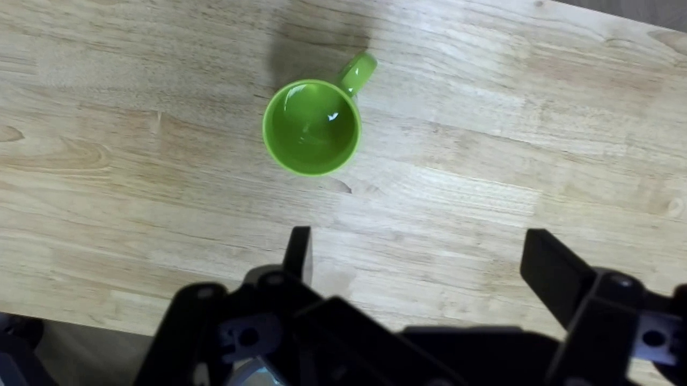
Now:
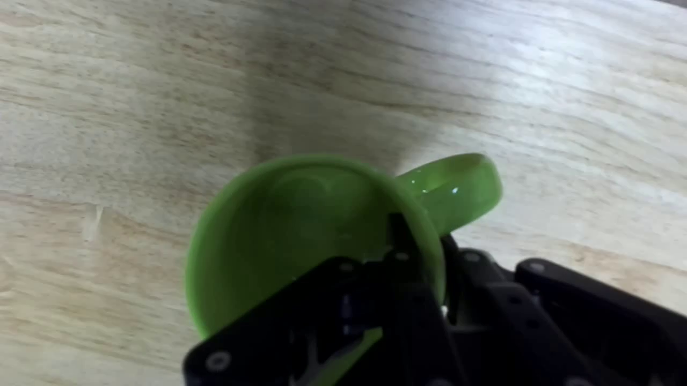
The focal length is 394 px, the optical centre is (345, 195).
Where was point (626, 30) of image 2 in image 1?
out of view
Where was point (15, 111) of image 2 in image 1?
[106, 56]
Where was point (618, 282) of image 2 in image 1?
[457, 143]
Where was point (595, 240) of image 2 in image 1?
[443, 119]
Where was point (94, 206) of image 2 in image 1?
[156, 112]
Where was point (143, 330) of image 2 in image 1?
[189, 187]
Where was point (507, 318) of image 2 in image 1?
on the gripper
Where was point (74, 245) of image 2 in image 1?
[145, 136]
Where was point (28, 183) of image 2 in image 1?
[116, 99]
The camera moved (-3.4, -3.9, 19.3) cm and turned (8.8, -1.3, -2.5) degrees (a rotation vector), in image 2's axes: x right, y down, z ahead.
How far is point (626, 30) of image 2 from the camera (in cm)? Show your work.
In image 1: out of view, so can't triangulate
Estimated depth ≈ 21.1 cm
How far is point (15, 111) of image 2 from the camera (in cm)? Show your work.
In image 1: (106, 56)
Lens distortion: small
Without the rotation = (106, 56) rotated by (-8.8, 1.3, 2.5) degrees = (132, 113)
Parallax in x = 132 − 15 = 117 px
Pixels from centre = 132 − 345 = -213 px
Depth = (focal length × move right − pixels from centre × move ahead) / parallax = (394 × (-3.4) − (-213) × 19.3) / 117 = (-1339.6 − (-4110.9)) / 117 = 2771.3 / 117 = 23.7 cm
